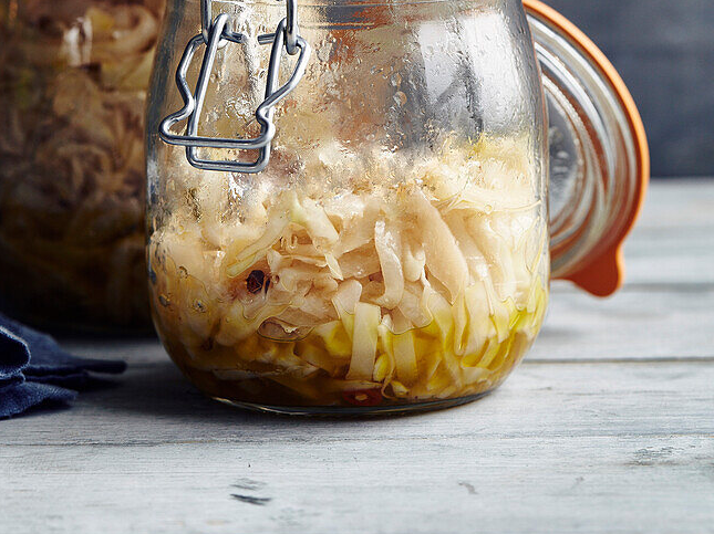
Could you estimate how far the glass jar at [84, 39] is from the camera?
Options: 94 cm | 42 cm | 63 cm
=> 63 cm
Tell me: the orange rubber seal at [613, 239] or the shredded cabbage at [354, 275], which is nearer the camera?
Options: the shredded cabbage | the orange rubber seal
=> the shredded cabbage
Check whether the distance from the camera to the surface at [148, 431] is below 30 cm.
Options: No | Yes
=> No
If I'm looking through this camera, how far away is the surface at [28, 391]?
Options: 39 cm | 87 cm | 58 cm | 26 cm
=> 58 cm
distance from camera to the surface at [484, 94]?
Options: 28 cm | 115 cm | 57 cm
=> 57 cm
